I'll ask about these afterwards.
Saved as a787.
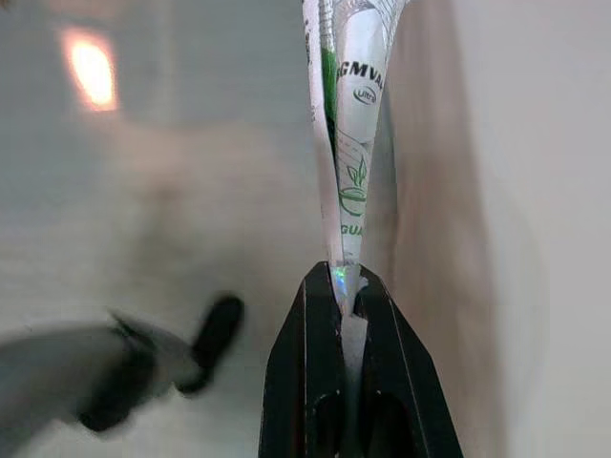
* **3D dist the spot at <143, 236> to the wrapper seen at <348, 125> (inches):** 31.1
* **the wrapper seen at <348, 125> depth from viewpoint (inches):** 3.3
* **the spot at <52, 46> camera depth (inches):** 36.9
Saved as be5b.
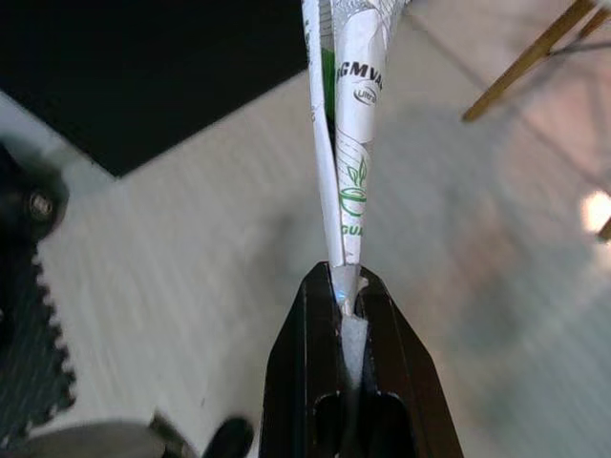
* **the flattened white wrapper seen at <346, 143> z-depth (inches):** 3.1
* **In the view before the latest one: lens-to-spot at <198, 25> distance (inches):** 34.8
